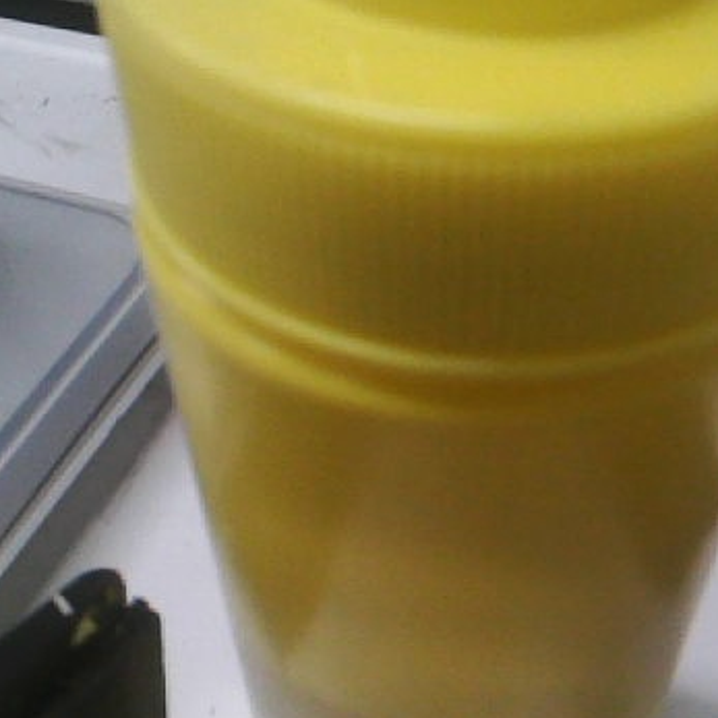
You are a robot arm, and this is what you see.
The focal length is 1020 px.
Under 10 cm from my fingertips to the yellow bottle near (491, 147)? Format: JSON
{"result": true}

